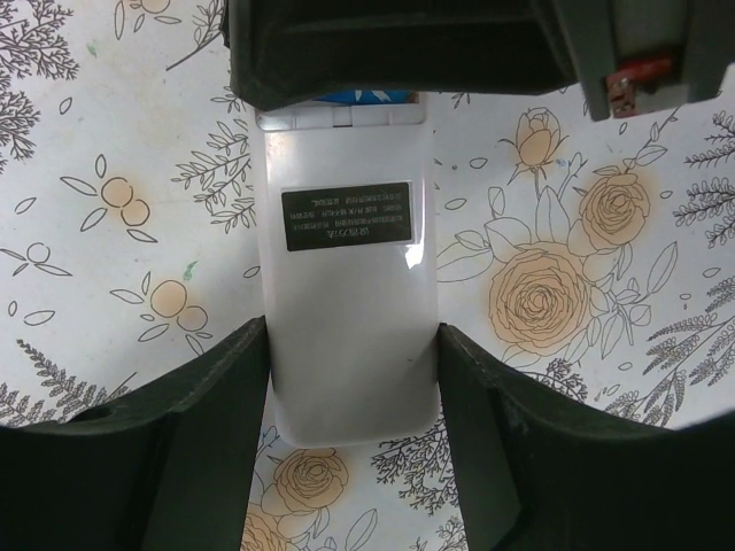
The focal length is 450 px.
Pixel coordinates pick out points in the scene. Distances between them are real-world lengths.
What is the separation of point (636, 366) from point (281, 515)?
0.147 metres

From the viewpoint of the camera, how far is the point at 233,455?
0.103 meters

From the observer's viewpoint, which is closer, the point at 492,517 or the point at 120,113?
the point at 492,517

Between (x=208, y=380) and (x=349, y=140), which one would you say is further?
(x=349, y=140)

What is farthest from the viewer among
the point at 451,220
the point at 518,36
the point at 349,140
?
the point at 451,220

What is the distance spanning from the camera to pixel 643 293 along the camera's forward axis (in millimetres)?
167

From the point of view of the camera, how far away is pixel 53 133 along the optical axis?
0.439 ft

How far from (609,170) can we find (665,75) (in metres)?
0.107

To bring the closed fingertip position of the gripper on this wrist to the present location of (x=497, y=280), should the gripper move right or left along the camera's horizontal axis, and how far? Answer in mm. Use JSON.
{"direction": "right", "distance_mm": 51}

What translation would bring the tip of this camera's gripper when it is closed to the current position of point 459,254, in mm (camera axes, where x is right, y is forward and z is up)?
(36, 6, 27)

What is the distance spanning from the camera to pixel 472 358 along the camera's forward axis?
109mm

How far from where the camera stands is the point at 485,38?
0.083 metres

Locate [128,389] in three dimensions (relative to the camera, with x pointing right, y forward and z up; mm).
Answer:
(-78, 151, -37)

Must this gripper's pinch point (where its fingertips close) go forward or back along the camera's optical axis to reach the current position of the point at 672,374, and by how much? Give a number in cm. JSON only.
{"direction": "forward", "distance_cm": 2.6}

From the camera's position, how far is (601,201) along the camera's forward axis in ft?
0.519

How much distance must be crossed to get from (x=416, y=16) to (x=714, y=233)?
156 millimetres

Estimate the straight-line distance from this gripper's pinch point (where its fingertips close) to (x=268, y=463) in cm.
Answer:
5.9

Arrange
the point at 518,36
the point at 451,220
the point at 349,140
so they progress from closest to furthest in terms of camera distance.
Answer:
the point at 518,36 < the point at 349,140 < the point at 451,220

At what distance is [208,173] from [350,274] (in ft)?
0.182

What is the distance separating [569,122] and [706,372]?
0.115 metres

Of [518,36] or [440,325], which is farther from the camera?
[440,325]

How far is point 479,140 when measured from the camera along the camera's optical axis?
149 mm

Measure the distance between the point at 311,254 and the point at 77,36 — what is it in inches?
3.68

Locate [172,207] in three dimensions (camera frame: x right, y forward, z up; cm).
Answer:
(-5.9, 14.2, 2.3)

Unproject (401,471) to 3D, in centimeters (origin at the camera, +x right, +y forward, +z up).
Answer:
(1.6, 16.9, -7.2)

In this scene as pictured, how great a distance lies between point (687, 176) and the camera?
0.526 ft

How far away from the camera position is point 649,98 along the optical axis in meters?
0.065
